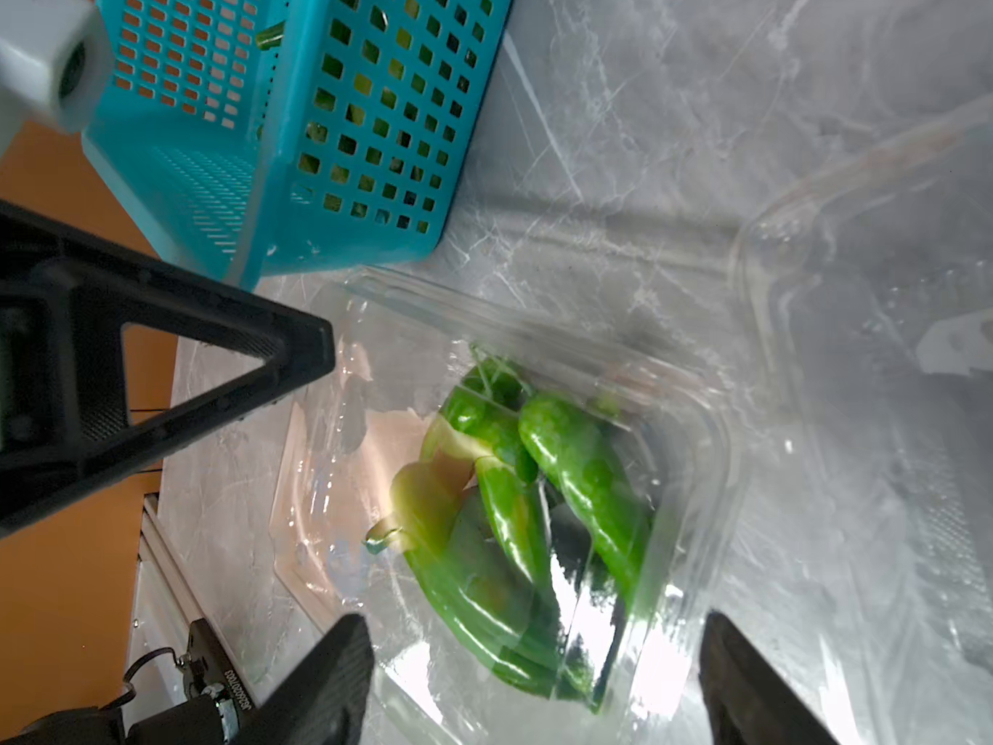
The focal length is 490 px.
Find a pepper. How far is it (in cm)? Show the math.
Position in the image: (558, 449)
Edges: (571, 508), (625, 474)
Span in pixels = √((625 − 571)² + (508 − 474)²) = 64 px
Real span ≈ 2.3 cm
Distance = focal length × real span ÷ span in pixels = 490 × 2.3 ÷ 64 = 17.6 cm
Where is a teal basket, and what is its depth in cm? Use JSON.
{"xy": [277, 161], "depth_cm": 16.7}
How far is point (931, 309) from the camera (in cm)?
13.4
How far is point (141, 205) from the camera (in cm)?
24.2
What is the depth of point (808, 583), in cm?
15.0
